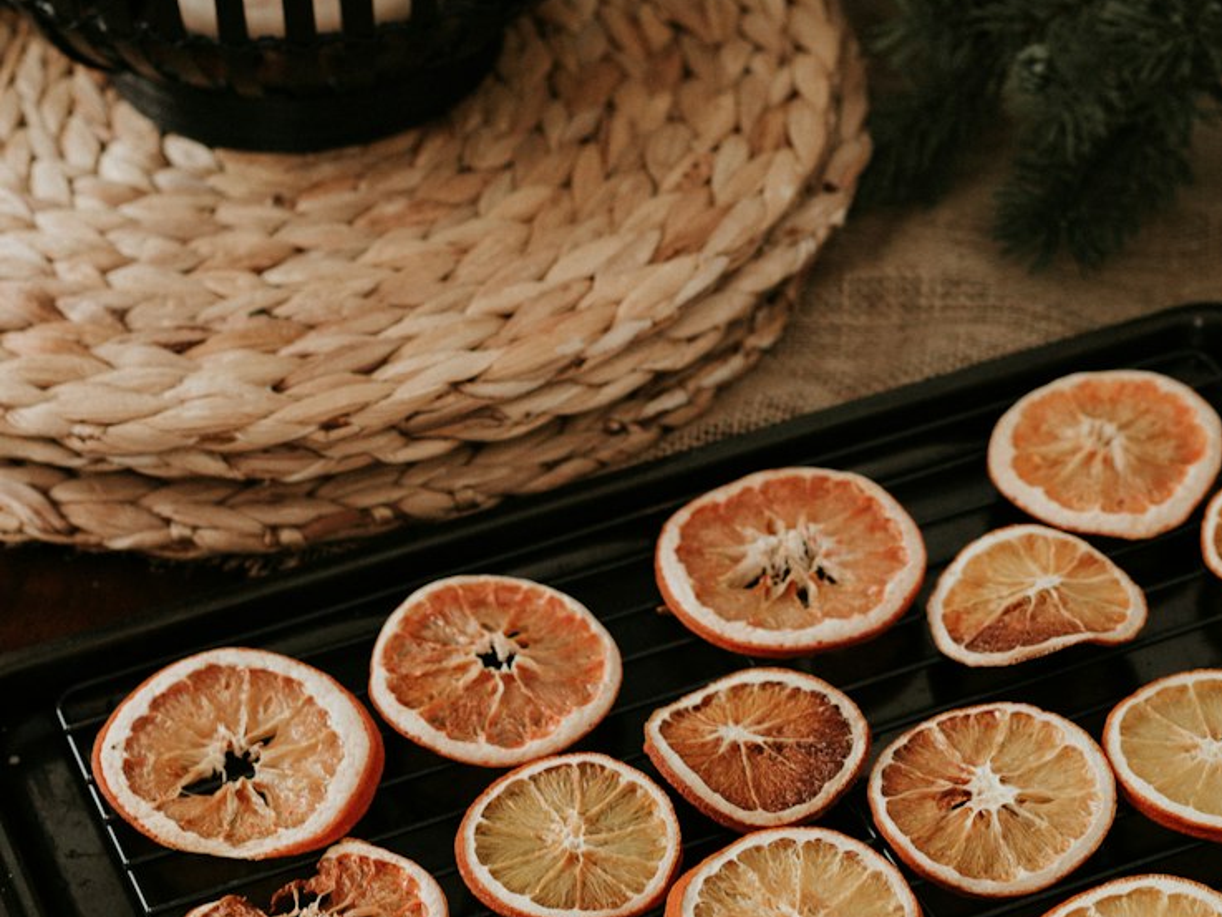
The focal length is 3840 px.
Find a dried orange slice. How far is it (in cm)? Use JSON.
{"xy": [239, 755], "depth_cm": 88.9}
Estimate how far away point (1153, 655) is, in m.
0.937
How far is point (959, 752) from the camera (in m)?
0.899
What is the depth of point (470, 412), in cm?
96.9
